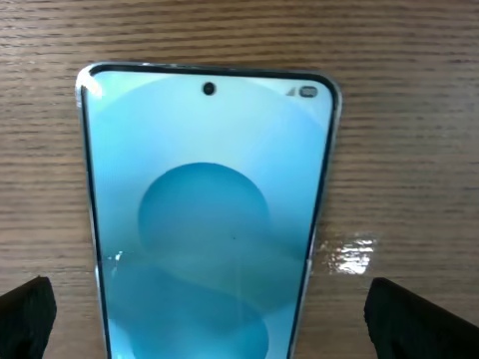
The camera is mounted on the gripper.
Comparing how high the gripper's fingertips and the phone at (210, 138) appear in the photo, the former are lower.
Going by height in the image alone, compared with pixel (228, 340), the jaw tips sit higher.
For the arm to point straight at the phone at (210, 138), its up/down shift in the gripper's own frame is 4 centimetres up.
